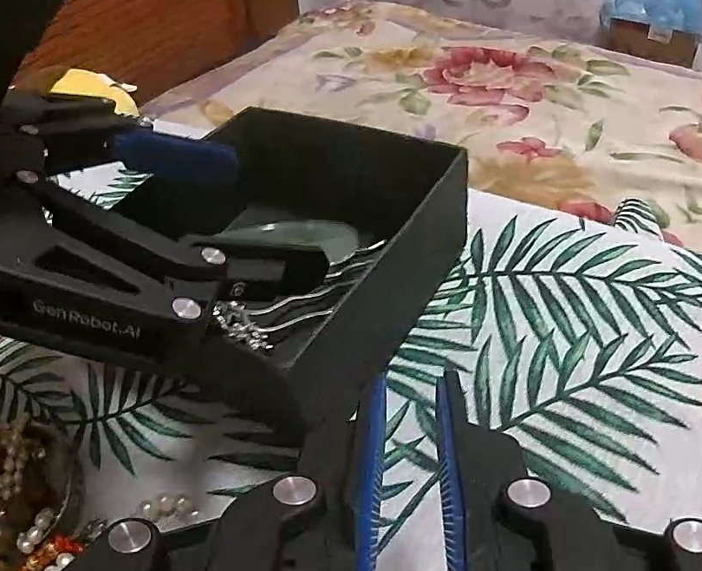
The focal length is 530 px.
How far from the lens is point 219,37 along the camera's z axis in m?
1.223

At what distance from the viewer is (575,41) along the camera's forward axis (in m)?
1.734

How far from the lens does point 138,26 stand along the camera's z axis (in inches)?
39.37

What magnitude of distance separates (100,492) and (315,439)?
5.57 inches

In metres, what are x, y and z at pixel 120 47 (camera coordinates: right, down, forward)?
(-0.504, -0.493, 0.983)

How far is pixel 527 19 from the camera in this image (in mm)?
1775

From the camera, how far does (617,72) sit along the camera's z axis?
100.4 centimetres

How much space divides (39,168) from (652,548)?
0.571 ft

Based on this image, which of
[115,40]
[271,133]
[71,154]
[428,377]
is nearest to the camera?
[71,154]

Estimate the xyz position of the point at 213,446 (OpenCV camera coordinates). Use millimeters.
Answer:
(-55, 63, 200)

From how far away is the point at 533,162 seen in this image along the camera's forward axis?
76.1 cm

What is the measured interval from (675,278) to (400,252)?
13.9cm

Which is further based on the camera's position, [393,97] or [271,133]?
[393,97]

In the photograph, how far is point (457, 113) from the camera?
36.71 inches

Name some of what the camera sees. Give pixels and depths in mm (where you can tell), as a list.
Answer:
- palm-leaf cloth (674, 366): 192 mm
- bangle (301, 230)
- box (380, 173): 251 mm

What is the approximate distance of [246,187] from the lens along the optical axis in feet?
0.963

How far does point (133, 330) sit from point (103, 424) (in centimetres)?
11.9
